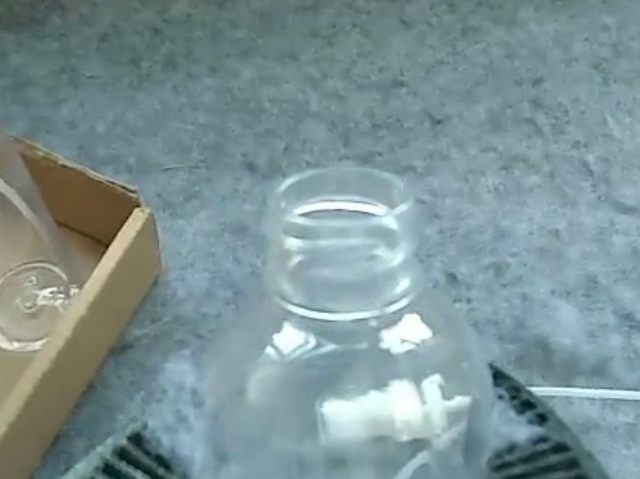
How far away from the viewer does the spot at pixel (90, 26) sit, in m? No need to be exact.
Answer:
The spot at pixel (90, 26) is at a depth of 0.34 m.
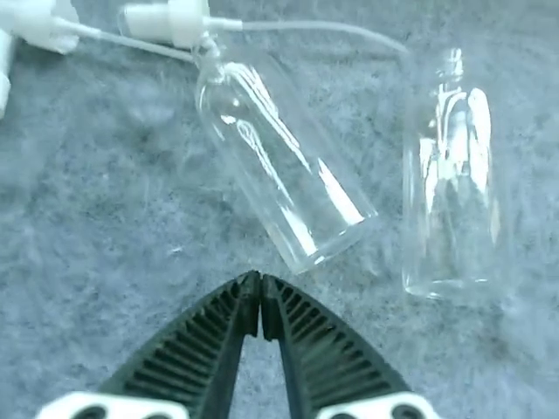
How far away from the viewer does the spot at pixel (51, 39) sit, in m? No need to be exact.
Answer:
The spot at pixel (51, 39) is at a depth of 0.18 m.
